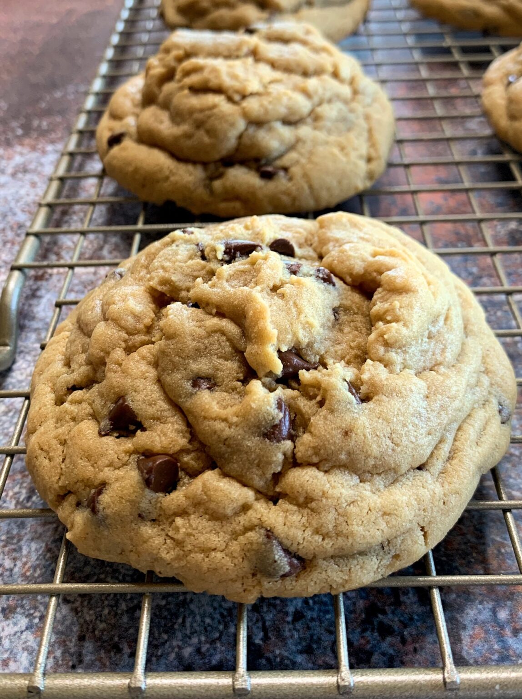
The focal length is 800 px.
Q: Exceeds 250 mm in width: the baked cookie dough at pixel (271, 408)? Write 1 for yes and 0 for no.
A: 0
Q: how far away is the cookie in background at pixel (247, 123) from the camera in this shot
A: about 232 mm
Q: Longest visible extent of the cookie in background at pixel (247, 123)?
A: about 89 mm
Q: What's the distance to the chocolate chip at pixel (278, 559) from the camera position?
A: about 156 mm
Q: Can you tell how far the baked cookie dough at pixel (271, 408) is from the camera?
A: about 157 mm
